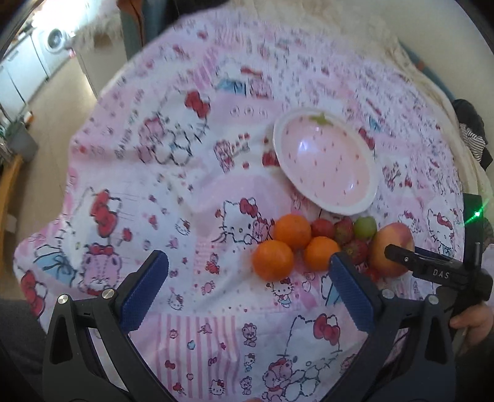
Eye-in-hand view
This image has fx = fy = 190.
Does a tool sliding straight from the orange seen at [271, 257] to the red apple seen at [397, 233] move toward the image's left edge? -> no
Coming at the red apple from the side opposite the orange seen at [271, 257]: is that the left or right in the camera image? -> right
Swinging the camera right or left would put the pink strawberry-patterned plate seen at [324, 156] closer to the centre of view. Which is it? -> right
